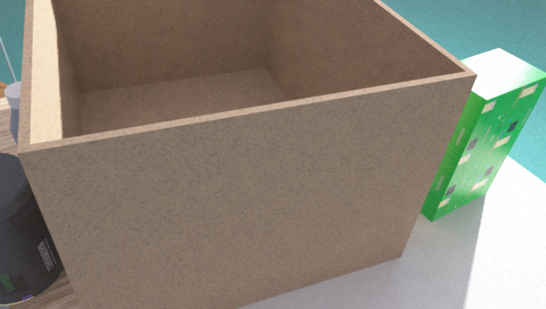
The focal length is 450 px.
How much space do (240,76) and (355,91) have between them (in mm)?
434

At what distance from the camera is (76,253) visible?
0.291 meters

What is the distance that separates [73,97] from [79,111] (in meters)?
0.048

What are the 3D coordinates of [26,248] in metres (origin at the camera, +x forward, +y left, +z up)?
(0.366, 0.202, -0.077)

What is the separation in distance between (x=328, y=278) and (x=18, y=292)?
0.280 meters

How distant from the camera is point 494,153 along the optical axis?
18.94 inches

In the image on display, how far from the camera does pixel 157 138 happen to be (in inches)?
10.02

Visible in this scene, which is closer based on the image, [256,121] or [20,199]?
[256,121]

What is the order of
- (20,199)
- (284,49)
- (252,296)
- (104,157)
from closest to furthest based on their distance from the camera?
(104,157) < (20,199) < (252,296) < (284,49)

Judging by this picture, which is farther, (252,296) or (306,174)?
(252,296)

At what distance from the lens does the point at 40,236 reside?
0.377 metres

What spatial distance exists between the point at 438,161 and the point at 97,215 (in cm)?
27.0

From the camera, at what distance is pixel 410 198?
39.8 centimetres

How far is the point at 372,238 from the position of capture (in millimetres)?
419

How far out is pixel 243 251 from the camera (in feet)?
1.170

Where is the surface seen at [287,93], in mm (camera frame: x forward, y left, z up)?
(663, -22, 90)

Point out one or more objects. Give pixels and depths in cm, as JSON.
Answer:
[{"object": "box", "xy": [484, 130], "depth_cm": 43.1}]

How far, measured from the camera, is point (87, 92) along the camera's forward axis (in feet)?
2.124
